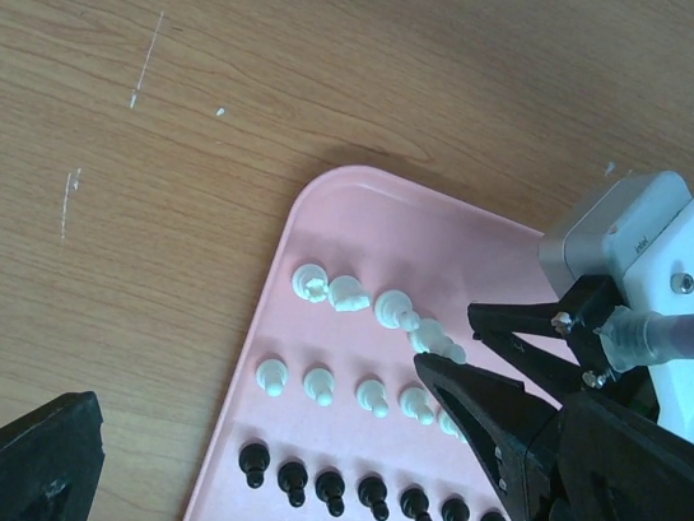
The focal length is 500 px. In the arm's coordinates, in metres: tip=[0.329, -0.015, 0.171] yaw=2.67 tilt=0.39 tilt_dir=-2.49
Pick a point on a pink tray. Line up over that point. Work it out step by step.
Pink tray: at (362, 222)
Going straight down, the gripper lands at: (275, 288)
Offset right in the image ≈ 0.044 m
Offset up in the image ≈ 0.033 m
Image right, in the arm's axes = (cos(yaw), sin(yaw)) = (cos(2.67), sin(2.67)) = (-0.891, 0.454)
Image up, in the arm's axes = (-sin(yaw), cos(yaw)) = (-0.454, -0.891)
Move = offset right · image right + offset up · image up = 0.044 · (-0.891, 0.454) + 0.033 · (-0.454, -0.891) = (-0.054, -0.009) m
Target = tip + move = (0.329, -0.015) + (-0.054, -0.009) = (0.275, -0.024) m
Length of the move = √((-0.054)² + (-0.009)²) = 0.055 m
Lined up before the move (within 0.02 m)? 0.055 ≥ 0.02, so no
